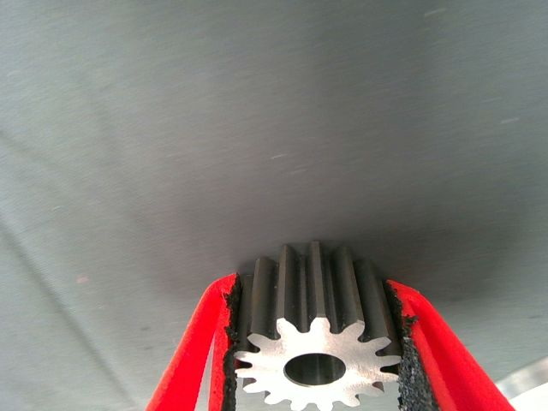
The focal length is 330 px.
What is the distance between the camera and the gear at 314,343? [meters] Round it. Looks like 0.08 m.
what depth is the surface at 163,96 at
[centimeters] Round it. It's 7 cm away.
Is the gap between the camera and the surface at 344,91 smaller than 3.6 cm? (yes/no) no
